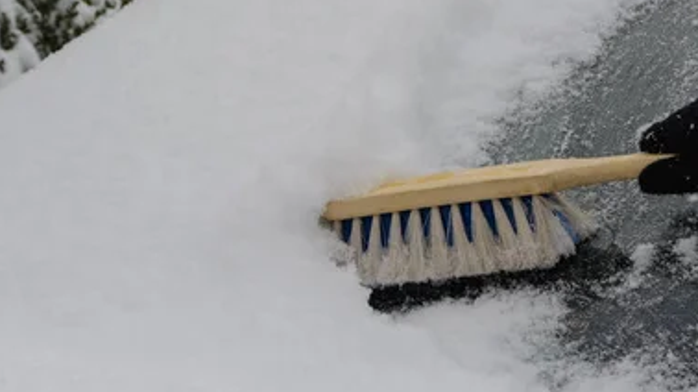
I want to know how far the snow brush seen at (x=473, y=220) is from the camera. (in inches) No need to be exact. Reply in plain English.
By my estimate, the snow brush seen at (x=473, y=220) is 44 in from the camera.
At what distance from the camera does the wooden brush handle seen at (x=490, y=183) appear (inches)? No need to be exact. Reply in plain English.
The estimated depth of the wooden brush handle seen at (x=490, y=183) from the camera is 44 in.
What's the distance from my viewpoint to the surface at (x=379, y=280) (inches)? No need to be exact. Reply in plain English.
The distance from the camera to the surface at (x=379, y=280) is 43 in.
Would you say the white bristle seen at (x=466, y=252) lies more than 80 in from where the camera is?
No
